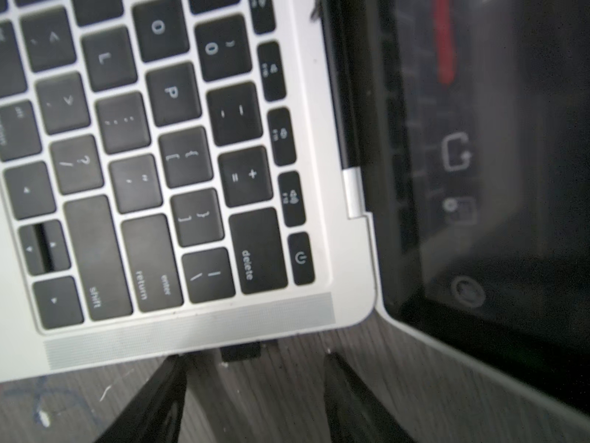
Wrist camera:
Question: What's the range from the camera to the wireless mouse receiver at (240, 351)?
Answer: About 8.9 cm from the camera.

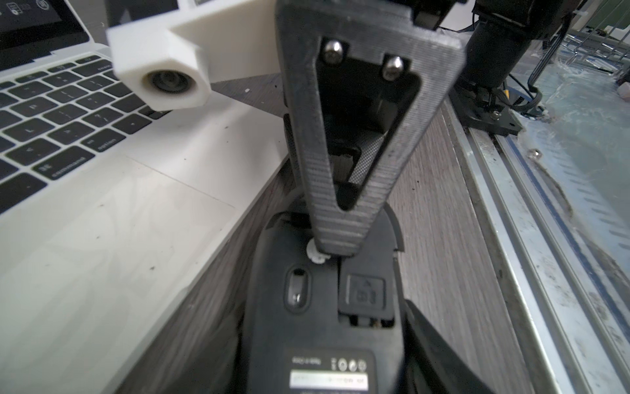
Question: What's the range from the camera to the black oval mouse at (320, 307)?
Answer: About 7.4 cm from the camera.

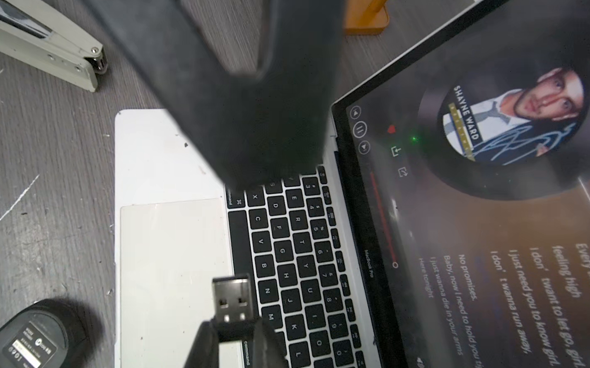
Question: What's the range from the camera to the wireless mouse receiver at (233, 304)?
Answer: About 8.6 cm from the camera.

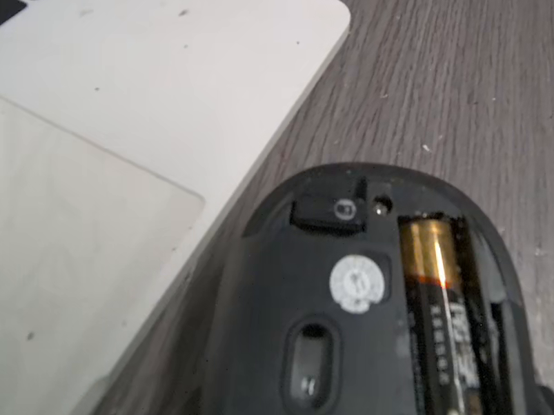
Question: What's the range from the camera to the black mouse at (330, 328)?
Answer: About 8.2 cm from the camera.

